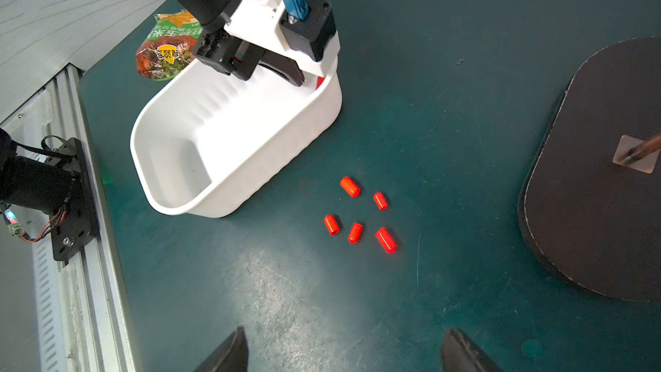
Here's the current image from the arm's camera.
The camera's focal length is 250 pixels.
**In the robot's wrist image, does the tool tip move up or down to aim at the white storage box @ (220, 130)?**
Up, in the camera frame.

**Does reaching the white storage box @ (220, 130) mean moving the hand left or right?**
Going by the photo, left.

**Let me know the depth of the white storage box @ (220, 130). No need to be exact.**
36cm from the camera.

